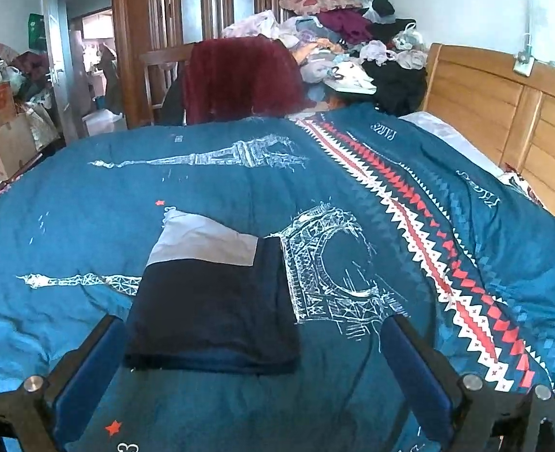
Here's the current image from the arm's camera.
**Question:** I need to know: is the point at x=329, y=122 over 0.7 m from the camera?
a. Yes
b. No
**Answer:** a

**Question:** Give the 3D distance separating the point at x=329, y=122 and the point at x=205, y=426.
a. 2.26 m
b. 1.27 m
**Answer:** b

**Question:** Find the depth of the point at x=296, y=162.
a. 1.30 m
b. 0.91 m
c. 1.84 m
d. 2.61 m
**Answer:** b

**Question:** Report the depth value at the point at x=155, y=1.
a. 1.56 m
b. 3.43 m
**Answer:** a

**Question:** Who's farther from the camera here, the point at x=411, y=44 or the point at x=205, y=426?
a. the point at x=411, y=44
b. the point at x=205, y=426
**Answer:** a

**Question:** From this vantage point, how far off is the point at x=311, y=7?
a. 1.47 m
b. 2.86 m
c. 10.77 m
d. 5.55 m
**Answer:** a

